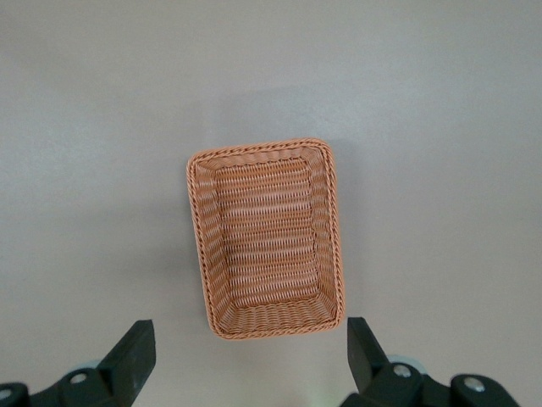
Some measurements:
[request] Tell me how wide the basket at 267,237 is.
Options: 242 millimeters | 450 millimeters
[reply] 242 millimeters
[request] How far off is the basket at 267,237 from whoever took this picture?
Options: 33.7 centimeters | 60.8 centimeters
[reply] 60.8 centimeters
